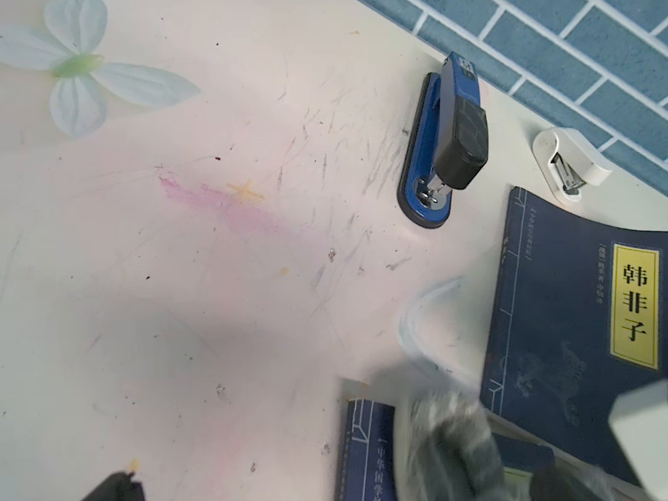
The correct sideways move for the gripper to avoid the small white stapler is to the left.
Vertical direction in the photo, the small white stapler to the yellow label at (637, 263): down.
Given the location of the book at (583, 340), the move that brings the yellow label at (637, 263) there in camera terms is 5.9 cm to the left, 4.8 cm down and 3.0 cm back.
